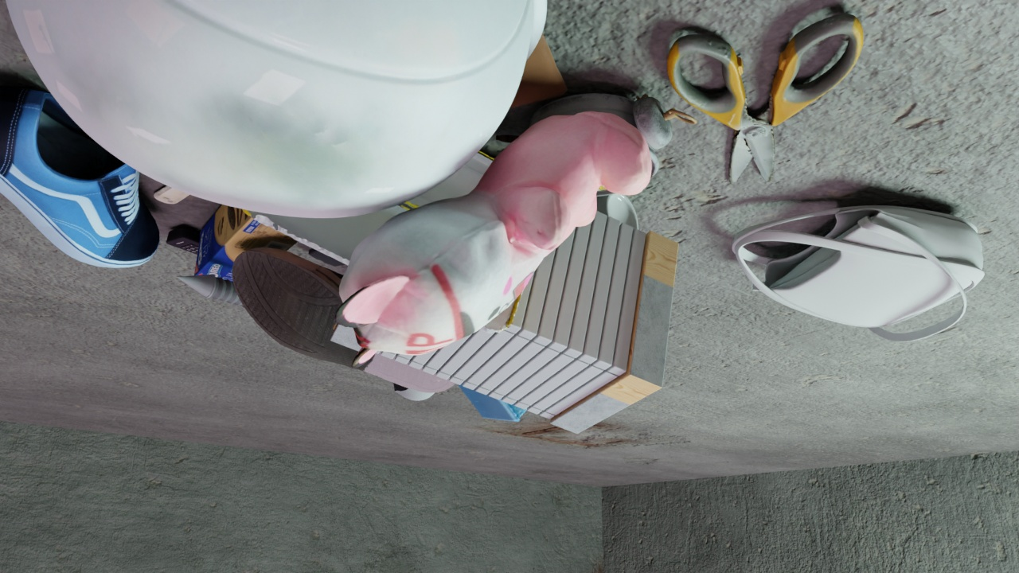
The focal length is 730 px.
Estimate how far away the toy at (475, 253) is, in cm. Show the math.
Opposite edges: (351, 327), (642, 134)
True span ≈ 21.5 cm
Span in the image = √((642 − 351)² + (327 − 134)²) = 349 px
Distance = focal length × true span ÷ span in the image = 730 × 21.5 ÷ 349 = 45.0 cm
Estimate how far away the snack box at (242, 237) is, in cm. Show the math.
Opposite edges: (199, 243), (294, 243)
True span ≈ 9.4 cm
Span in the image = 294 − 199 = 95 px
Distance = focal length × true span ÷ span in the image = 730 × 9.4 ÷ 95 = 72.2 cm
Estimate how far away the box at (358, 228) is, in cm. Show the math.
Opposite edges: (256, 215), (515, 312)
True span ≈ 20.0 cm
Span in the image = √((515 − 256)² + (312 − 215)²) = 277 px
Distance = focal length × true span ÷ span in the image = 730 × 20.0 ÷ 277 = 52.7 cm
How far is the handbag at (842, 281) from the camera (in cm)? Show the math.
Opposite edges: (732, 241), (977, 284)
True span ≈ 25.2 cm
Span in the image = √((977 − 732)² + (284 − 241)²) = 249 px
Distance = focal length × true span ÷ span in the image = 730 × 25.2 ÷ 249 = 73.9 cm
